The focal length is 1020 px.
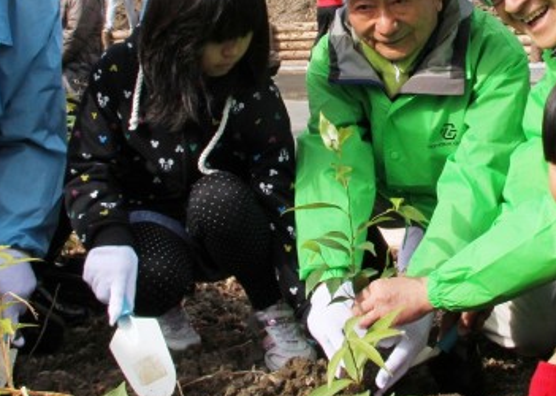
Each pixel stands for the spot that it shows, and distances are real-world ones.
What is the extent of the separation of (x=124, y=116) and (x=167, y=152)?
0.52 ft

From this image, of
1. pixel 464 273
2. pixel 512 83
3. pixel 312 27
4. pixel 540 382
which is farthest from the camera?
pixel 312 27

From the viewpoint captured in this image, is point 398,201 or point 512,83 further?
point 512,83

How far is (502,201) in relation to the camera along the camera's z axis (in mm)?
2711

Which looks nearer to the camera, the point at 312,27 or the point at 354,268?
the point at 354,268

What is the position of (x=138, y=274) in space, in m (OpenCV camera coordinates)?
(-0.38, 0.21, 2.82)

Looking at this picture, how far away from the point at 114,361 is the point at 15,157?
649mm

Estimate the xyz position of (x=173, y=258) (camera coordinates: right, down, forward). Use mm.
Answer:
(-288, 168, 2860)

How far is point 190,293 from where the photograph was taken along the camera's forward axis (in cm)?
345

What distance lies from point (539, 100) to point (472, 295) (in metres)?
0.61

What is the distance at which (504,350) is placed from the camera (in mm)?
2973

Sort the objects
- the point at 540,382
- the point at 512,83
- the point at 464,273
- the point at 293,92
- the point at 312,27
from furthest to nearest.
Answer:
the point at 312,27
the point at 293,92
the point at 512,83
the point at 464,273
the point at 540,382

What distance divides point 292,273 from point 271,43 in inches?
26.1

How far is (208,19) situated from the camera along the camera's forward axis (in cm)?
260

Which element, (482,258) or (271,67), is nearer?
(482,258)

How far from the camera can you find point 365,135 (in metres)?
2.93

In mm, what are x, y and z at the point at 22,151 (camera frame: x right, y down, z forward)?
(-729, -135, 2981)

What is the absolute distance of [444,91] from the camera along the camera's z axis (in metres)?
2.67

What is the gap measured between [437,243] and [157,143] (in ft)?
2.84

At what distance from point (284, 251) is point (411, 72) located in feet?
2.01

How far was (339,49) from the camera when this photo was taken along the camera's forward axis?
2.78m

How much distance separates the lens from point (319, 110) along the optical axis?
2862 mm

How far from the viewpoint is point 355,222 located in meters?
2.68
